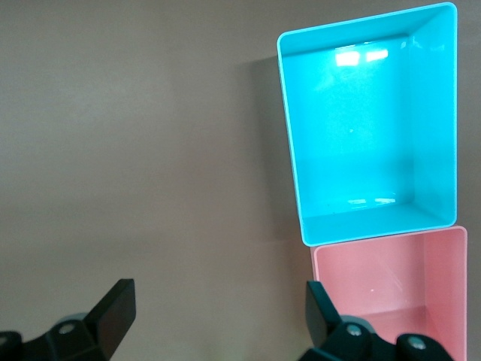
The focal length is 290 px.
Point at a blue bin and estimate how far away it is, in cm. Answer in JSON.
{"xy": [368, 82], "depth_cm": 50.0}
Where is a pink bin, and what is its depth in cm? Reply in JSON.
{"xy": [401, 282], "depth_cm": 57.8}
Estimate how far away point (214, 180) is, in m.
0.542
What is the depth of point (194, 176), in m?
0.541
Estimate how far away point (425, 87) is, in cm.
46.1
